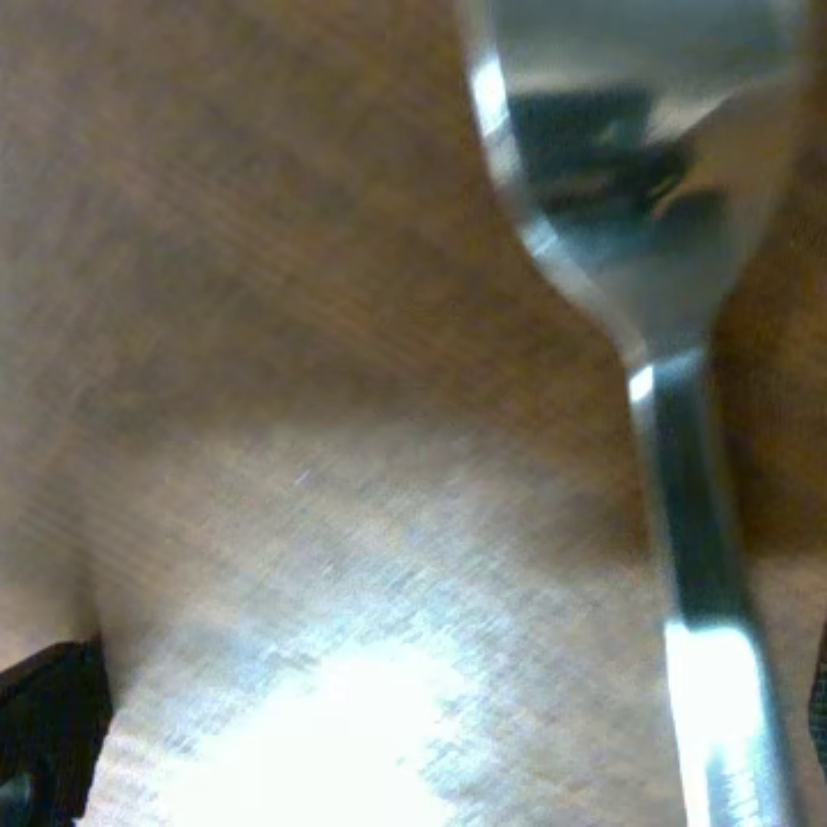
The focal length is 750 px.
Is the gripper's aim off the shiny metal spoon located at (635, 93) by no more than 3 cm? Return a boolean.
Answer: False
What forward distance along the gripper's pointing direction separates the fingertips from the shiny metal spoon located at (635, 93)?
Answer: 1.2 cm.
